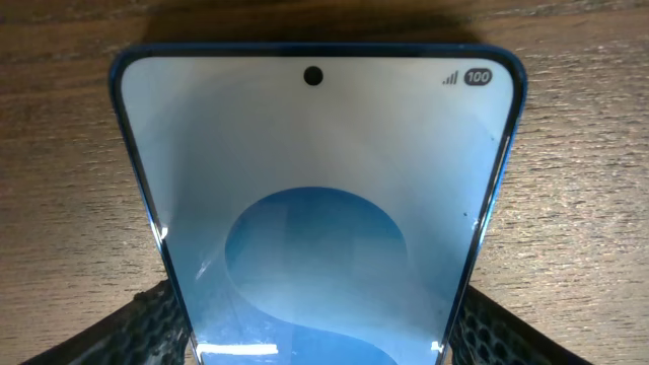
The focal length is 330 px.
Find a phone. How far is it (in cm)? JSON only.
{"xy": [318, 151], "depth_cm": 6.1}
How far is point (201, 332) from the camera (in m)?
0.090
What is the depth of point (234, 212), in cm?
6.8
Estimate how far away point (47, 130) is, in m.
0.073
